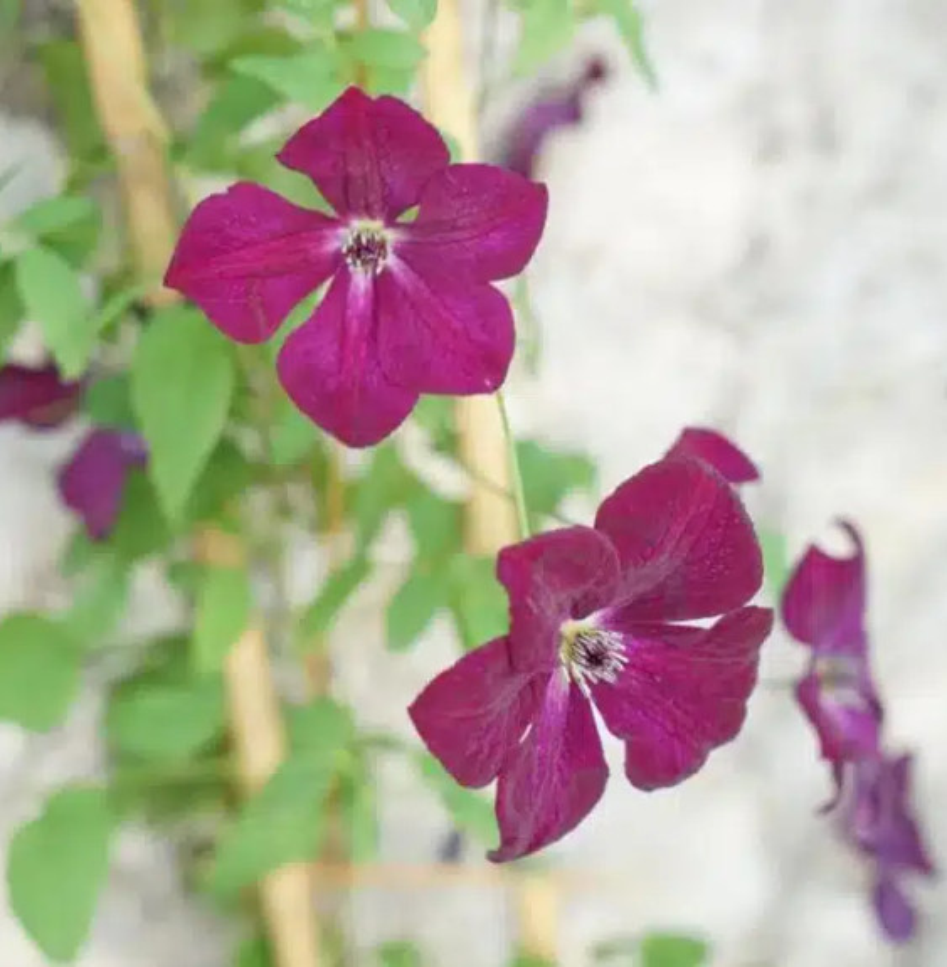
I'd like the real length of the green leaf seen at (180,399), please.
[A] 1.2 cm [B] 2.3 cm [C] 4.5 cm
[C] 4.5 cm
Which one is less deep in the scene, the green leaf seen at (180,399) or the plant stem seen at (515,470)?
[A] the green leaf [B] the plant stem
[B] the plant stem
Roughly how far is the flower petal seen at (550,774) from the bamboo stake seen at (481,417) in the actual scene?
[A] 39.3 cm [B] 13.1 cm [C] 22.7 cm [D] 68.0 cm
[B] 13.1 cm
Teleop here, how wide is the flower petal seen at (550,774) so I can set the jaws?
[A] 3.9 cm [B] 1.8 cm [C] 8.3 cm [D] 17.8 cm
[B] 1.8 cm
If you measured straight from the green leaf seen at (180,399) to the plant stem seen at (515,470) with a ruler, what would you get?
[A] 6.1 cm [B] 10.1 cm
[B] 10.1 cm
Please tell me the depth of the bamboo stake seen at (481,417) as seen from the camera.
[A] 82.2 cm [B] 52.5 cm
[B] 52.5 cm
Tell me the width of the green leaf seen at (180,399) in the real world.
2.1 cm.
